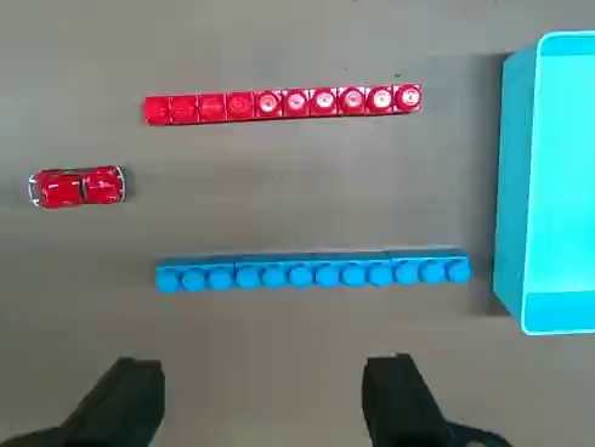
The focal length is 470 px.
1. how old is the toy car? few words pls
Can't tell from the photo
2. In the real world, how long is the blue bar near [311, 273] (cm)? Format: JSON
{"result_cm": 38.0}
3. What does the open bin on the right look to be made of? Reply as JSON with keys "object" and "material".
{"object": "open bin", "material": "plastic"}
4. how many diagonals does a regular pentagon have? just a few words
Five diagonals
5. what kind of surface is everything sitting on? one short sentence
Everything is on a plain, flat grey surface.
